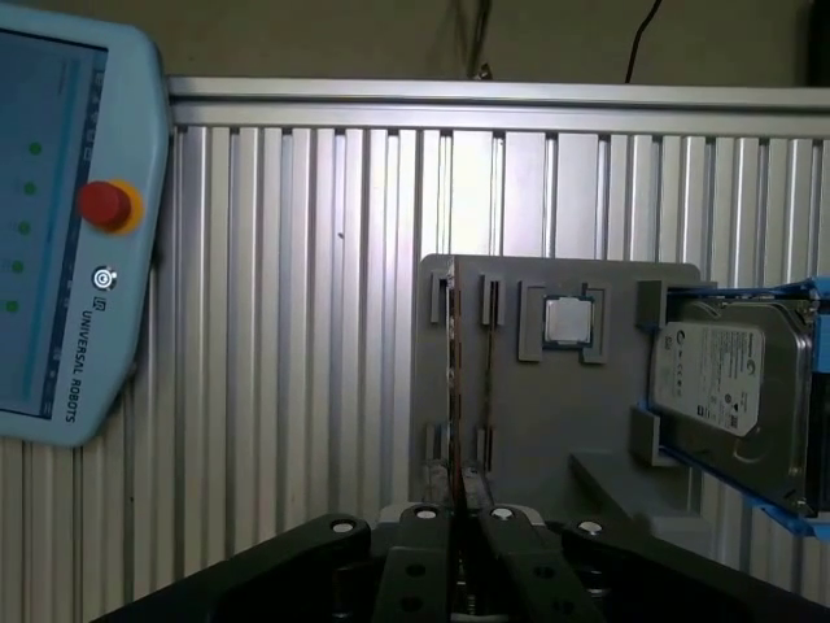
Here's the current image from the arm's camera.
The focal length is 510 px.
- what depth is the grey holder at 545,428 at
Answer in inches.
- Maybe 14.9 in.
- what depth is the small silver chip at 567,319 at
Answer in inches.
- Maybe 14.4 in.
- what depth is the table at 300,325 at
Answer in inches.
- Maybe 15.1 in.
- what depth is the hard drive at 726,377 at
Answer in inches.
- Maybe 11.2 in.
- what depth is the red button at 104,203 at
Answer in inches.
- Maybe 12.9 in.
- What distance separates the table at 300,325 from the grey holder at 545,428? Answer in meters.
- Somewhere around 0.198 m.
